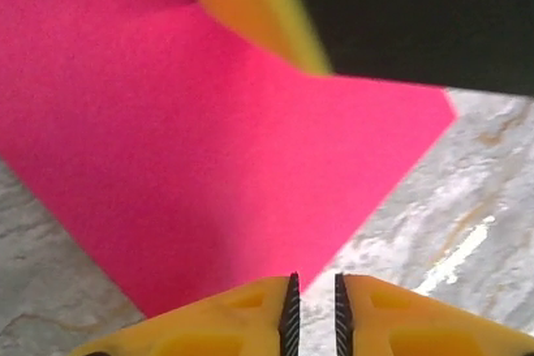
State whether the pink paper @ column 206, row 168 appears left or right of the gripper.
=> Left
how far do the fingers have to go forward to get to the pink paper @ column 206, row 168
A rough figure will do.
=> 1 inch
